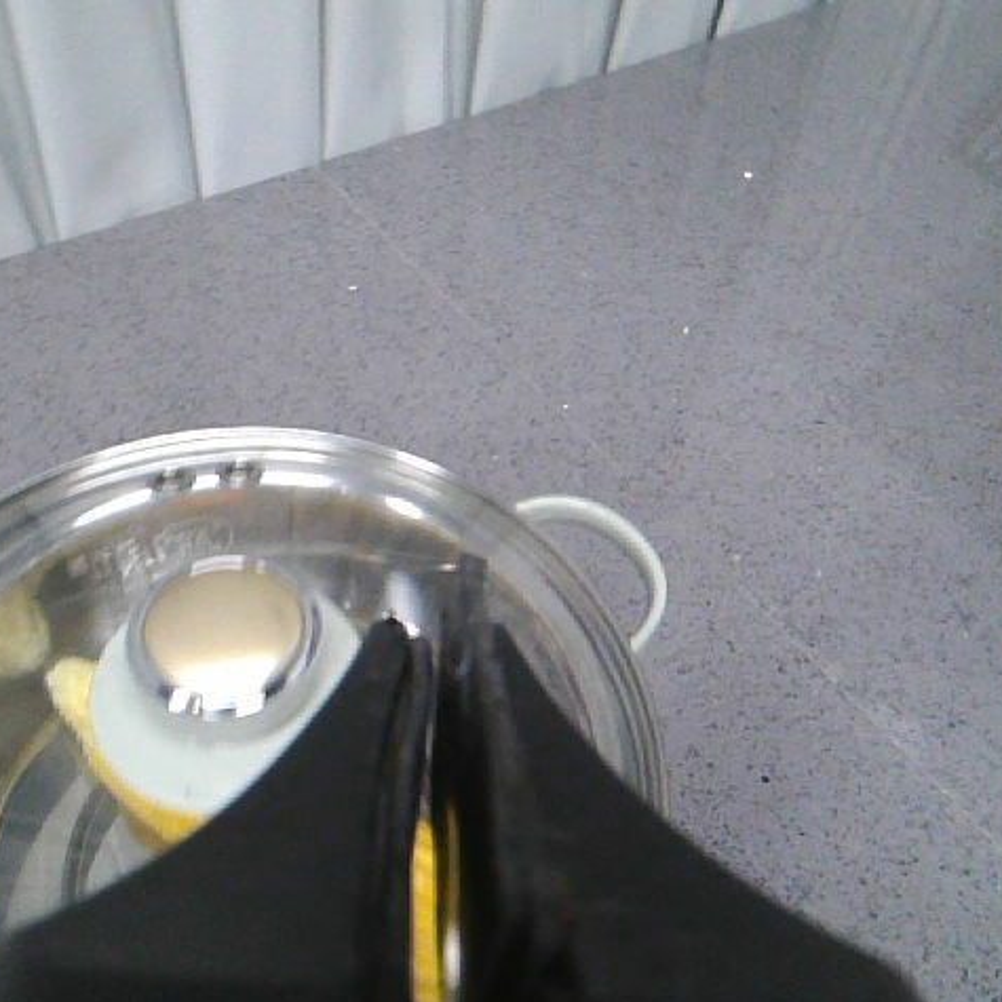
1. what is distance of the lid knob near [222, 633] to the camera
About 25.0 centimetres.
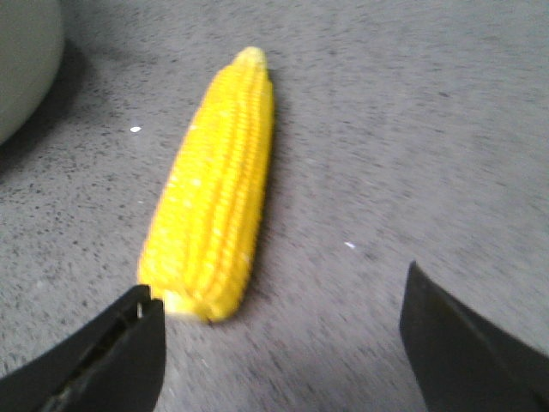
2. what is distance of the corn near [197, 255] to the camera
About 18.9 centimetres.
